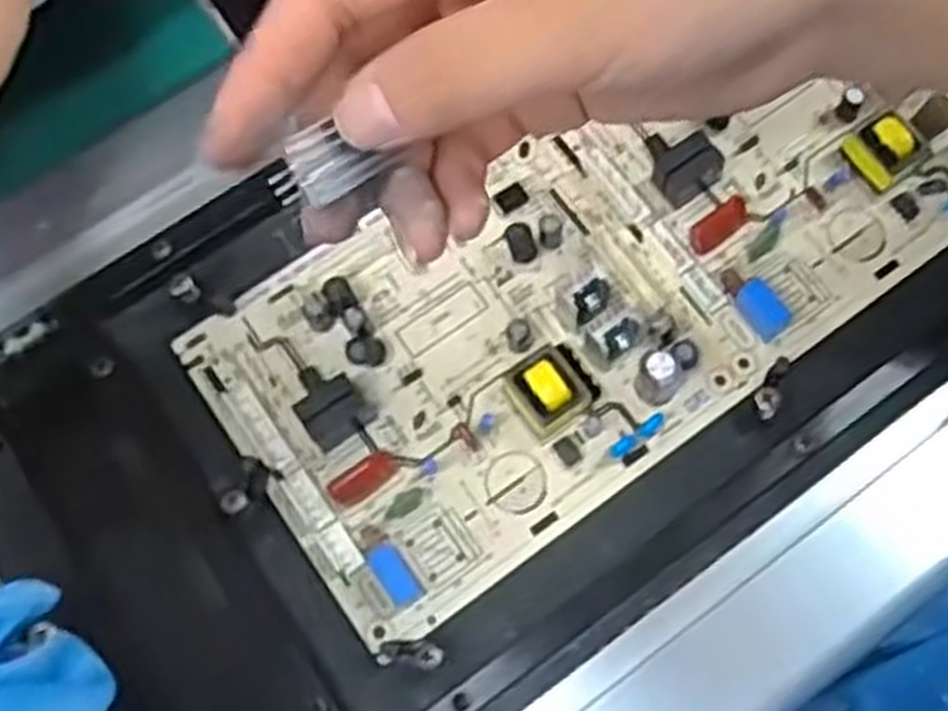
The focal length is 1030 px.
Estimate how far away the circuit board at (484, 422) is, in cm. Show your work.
Edges: (277, 508), (754, 193)
True size ≈ 18.6 cm
Apparent size = sqrt((754 - 277)^2 + (508 - 193)^2) = 572 px
Depth = focal length * true size / apparent size = 1030 * 18.6 / 572 = 33.5 cm
